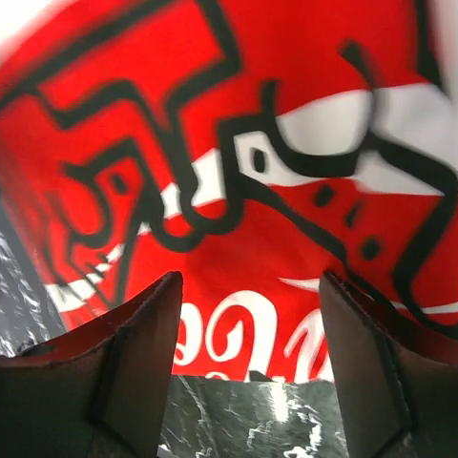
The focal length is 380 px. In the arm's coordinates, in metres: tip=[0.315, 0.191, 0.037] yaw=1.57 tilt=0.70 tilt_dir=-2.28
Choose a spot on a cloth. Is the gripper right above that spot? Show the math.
Cloth: pixel (262, 145)
Going straight down, the gripper lands at: (258, 274)
Error right in the picture ≈ 0.002 m
Error up in the picture ≈ 0.053 m
Picture right, in the arm's axes = (cos(yaw), sin(yaw)) = (cos(1.57), sin(1.57)) = (0.001, 1.000)
Picture up, in the arm's axes = (-sin(yaw), cos(yaw)) = (-1.000, 0.001)
Move = error right × picture right + error up × picture up = 0.002 × (0.001, 1.000) + 0.053 × (-1.000, 0.001) = (-0.053, 0.002) m
New position = tip + move = (0.315, 0.191) + (-0.053, 0.002) = (0.262, 0.193) m
Distance to move = √((-0.053)² + 0.002²) = 0.053 m
Lined up (within 0.02 m)? 0.053 ≥ 0.02, so no
